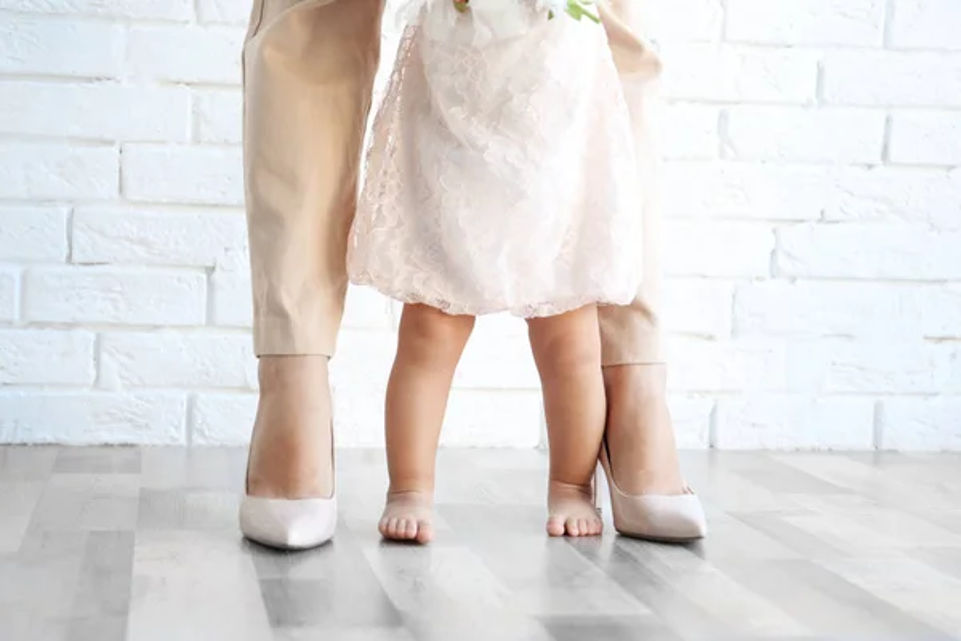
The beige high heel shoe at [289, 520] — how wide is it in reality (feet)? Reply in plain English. Maybe 0.3ft.
